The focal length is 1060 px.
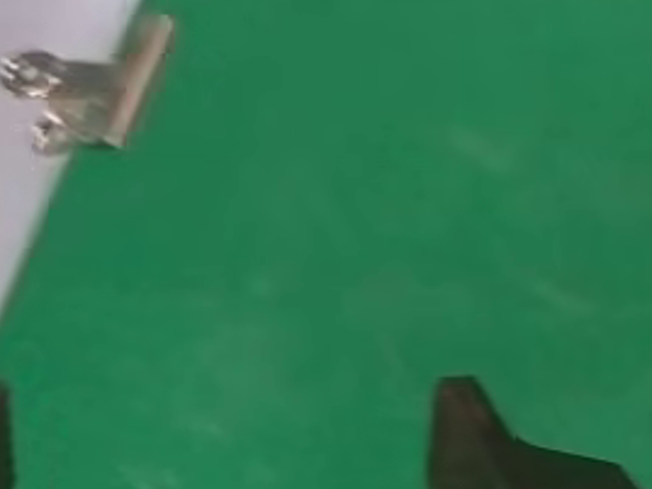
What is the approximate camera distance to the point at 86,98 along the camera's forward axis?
398mm

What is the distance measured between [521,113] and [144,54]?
147mm

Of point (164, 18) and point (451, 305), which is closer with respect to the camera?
point (451, 305)

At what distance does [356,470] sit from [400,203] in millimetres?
97

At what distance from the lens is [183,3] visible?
0.43m

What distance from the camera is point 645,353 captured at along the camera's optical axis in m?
0.28

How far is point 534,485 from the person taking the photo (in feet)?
0.43

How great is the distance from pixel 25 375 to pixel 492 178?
153 mm

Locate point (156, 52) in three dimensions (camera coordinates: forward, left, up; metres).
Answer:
(0.413, 0.066, 0.073)

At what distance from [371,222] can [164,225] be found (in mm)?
67

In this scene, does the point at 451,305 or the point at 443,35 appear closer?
the point at 451,305

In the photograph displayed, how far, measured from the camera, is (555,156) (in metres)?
0.34

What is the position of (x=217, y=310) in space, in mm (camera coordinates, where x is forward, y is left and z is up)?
(317, 33, -20)

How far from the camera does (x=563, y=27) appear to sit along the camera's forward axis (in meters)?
0.38

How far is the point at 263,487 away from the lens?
271mm

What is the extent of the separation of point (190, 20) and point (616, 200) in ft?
0.61

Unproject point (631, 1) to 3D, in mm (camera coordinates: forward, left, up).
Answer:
(386, -99, 79)

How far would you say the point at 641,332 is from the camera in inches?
11.39

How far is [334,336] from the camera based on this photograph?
0.996 feet

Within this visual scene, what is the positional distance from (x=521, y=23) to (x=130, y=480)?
0.694ft
